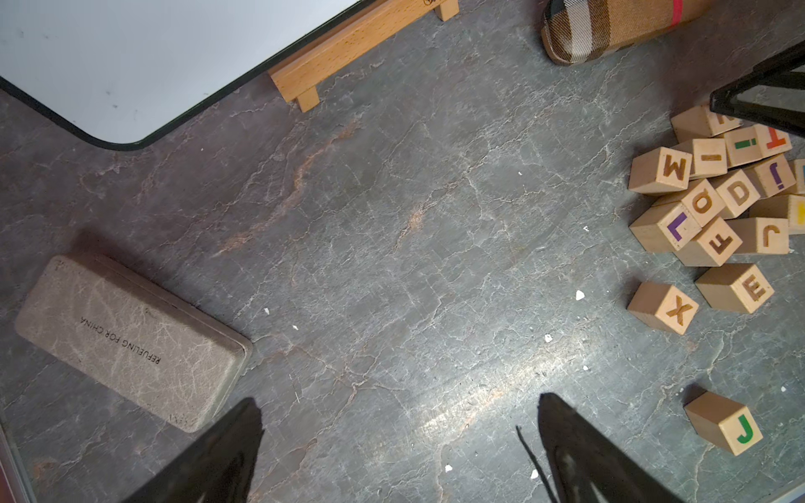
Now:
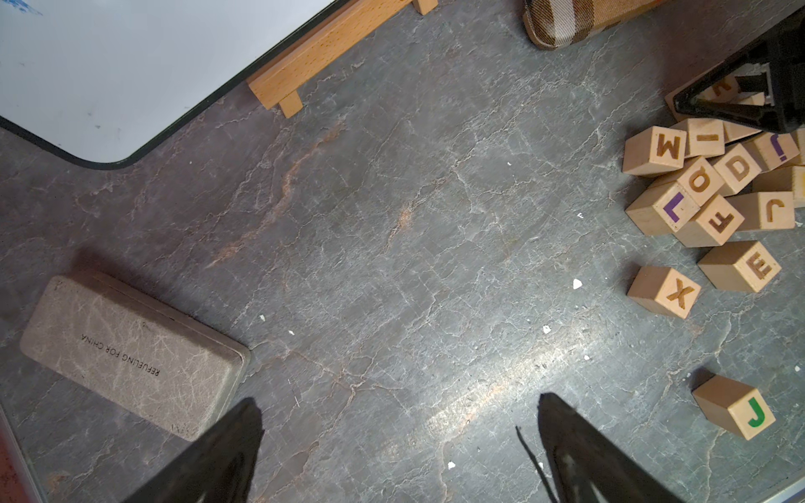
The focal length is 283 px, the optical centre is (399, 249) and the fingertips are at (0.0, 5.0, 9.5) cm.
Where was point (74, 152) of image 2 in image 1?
[87, 130]
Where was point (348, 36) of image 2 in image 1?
[372, 35]
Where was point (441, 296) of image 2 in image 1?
[447, 300]
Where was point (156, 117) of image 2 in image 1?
[174, 101]
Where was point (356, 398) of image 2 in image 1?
[357, 397]
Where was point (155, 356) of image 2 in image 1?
[156, 343]
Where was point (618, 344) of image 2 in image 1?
[616, 356]
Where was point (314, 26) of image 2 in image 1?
[338, 23]
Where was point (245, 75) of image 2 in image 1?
[267, 66]
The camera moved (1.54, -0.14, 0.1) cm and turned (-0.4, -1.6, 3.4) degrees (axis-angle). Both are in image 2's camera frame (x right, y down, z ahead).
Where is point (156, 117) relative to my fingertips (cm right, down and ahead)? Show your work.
Same point in image 1: (174, 101)
Lens distortion: small
With the camera's turn undone = (174, 101) rotated by (0.4, 1.6, -3.4) degrees = (178, 115)
Disparity in x = 178 - 156 = 22 px
Pixels from centre = 178 - 399 = -221 px
Depth = (focal length * move right - pixels from centre * move ahead) / disparity = (283 * 1.54 - (-221) * 0.1) / 22 = (435.82 - (-22.1)) / 22 = 457.92 / 22 = 20.8 cm
Right of the camera: about -17.9 cm
Down from the camera: about -9.2 cm
From the fingertips = (right, down, depth) - fingertips = (-17.9, -9.2, 20.8) - (0.0, 5.0, 9.5) = (-17.9, -14.2, 11.3) cm
Between the fingers? no
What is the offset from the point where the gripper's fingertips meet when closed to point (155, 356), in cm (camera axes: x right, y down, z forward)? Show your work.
Same point in image 1: (156, 343)
Lens distortion: small
With the camera's turn undone = (156, 343) rotated by (0.4, 1.6, -3.4) degrees = (176, 352)
Disparity in x = 176 - 155 = 21 px
Pixels from centre = 176 - 399 = -223 px
Depth = (focal length * move right - pixels from centre * move ahead) / disparity = (283 * 1.54 - (-223) * 0.1) / 21 = (435.82 - (-22.3)) / 21 = 458.12 / 21 = 21.8 cm
Right of the camera: about -18.9 cm
Down from the camera: about 7.7 cm
From the fingertips = (right, down, depth) - fingertips = (-18.9, 7.7, 21.8) - (0.0, 5.0, 9.5) = (-18.9, 2.7, 12.3) cm
Between the fingers? no
